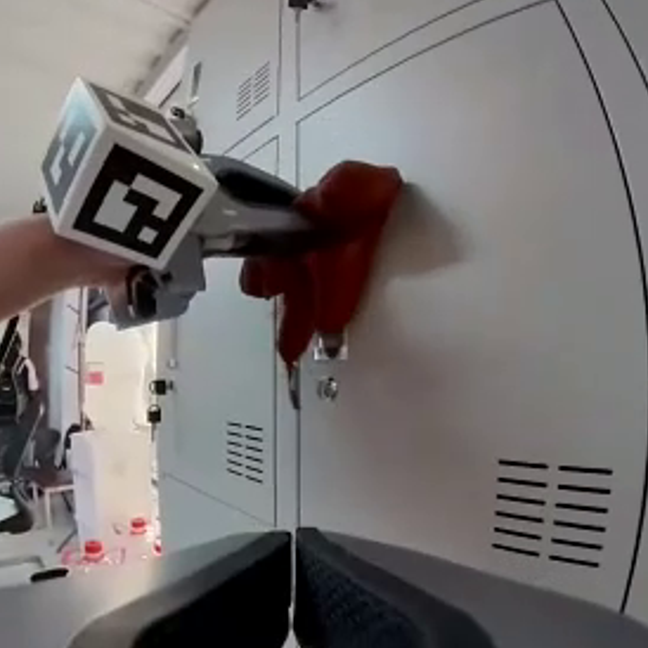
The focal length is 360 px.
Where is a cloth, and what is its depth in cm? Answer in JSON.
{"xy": [322, 287], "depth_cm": 28.2}
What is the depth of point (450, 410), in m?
0.23
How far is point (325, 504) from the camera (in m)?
0.30
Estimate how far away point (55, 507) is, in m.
2.31
